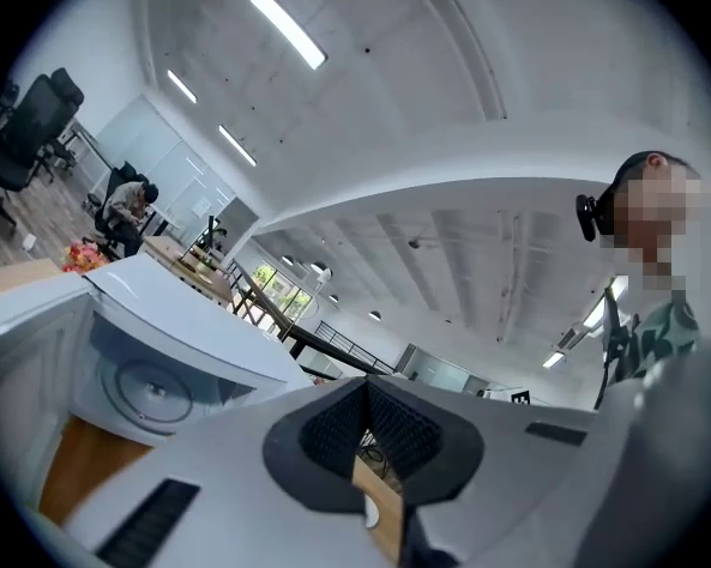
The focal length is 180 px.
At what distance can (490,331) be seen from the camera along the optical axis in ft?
13.71

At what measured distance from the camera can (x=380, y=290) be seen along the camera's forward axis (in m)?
6.69

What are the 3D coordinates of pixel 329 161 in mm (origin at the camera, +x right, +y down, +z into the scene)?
(-551, -2505, 3275)

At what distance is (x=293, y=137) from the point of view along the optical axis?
3143mm

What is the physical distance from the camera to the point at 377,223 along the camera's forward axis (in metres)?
4.10

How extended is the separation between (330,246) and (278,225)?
101.91 inches

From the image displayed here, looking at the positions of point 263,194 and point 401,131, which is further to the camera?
point 263,194

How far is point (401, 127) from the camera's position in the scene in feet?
6.45

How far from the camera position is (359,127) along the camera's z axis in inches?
90.35

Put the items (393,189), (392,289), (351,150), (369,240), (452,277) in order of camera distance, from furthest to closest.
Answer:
(392,289) > (369,240) > (452,277) > (351,150) > (393,189)

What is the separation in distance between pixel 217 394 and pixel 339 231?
498.8 cm

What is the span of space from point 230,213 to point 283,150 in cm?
217.3

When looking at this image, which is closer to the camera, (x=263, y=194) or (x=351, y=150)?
(x=351, y=150)

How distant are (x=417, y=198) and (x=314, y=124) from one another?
2.97m

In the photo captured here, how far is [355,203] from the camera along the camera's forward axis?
1.58 metres

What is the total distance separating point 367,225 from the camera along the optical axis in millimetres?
4418

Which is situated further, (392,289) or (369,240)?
(392,289)

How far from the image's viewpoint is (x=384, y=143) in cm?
231.5

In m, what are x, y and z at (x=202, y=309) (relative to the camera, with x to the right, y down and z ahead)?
(-0.317, 0.053, 0.311)

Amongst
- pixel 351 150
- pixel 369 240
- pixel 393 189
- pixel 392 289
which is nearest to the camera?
pixel 393 189

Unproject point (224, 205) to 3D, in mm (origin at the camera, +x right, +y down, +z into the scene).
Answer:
(-3377, -2023, 3920)

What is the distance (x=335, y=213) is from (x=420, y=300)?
4.55m

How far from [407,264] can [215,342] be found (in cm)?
452.3
